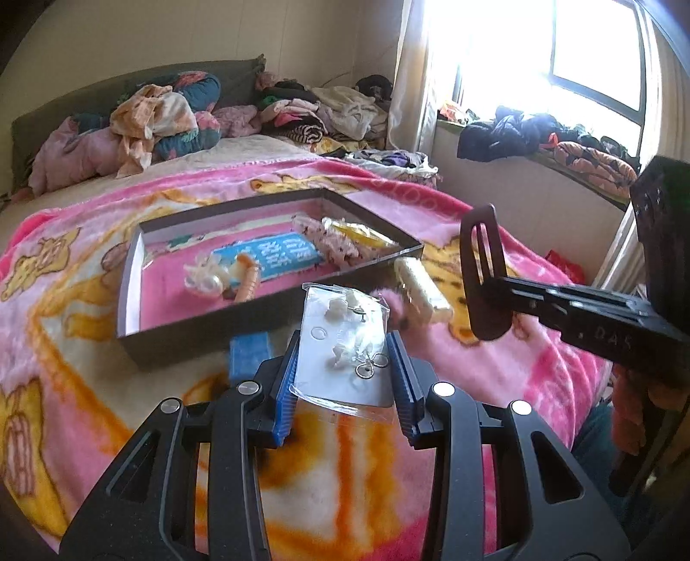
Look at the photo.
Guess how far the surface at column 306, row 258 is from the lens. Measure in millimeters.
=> approximately 305 mm
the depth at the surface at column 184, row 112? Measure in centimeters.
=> approximately 81.6 cm
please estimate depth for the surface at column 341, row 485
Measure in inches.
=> approximately 4.8 in
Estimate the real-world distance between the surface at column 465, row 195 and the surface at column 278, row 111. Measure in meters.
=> approximately 1.308 m
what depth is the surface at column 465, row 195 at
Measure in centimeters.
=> approximately 157.7 cm
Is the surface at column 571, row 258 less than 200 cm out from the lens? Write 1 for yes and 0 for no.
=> 1
